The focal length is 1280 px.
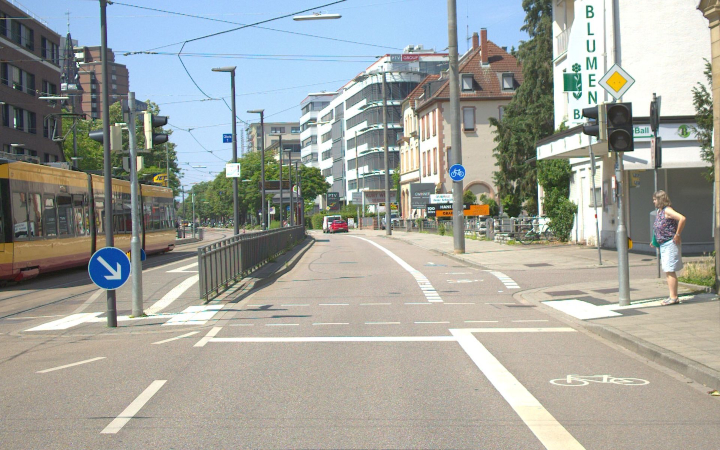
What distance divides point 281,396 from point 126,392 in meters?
1.44

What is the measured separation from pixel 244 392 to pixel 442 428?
2595 millimetres

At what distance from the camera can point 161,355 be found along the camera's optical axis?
47.6 ft

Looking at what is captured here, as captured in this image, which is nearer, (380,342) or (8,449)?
(8,449)

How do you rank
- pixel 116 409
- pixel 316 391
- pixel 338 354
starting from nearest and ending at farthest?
pixel 116 409 < pixel 316 391 < pixel 338 354

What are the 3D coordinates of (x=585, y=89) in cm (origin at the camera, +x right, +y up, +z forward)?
(734, 421, 4147)

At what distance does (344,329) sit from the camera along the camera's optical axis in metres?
17.7

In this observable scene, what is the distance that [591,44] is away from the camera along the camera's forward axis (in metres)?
41.4

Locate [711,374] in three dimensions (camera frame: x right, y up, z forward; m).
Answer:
(3.25, -1.41, 11.82)

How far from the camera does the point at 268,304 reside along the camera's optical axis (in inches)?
877

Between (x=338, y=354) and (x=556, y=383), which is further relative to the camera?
(x=338, y=354)

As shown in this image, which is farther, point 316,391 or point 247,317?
point 247,317

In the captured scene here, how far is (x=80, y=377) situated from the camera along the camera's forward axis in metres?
12.8

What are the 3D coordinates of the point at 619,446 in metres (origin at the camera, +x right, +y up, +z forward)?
(1.80, -1.55, 8.85)

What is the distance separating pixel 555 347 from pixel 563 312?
5.02 meters

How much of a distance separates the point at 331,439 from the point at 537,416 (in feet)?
6.32

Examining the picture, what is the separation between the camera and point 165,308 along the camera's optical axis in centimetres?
2186

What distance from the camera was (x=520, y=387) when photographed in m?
11.8

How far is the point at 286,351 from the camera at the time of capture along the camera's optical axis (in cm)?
1473

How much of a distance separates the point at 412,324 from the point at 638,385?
6615 mm

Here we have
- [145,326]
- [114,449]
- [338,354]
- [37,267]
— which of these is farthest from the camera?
[37,267]

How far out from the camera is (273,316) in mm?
19854

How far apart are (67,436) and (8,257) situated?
76.2 ft
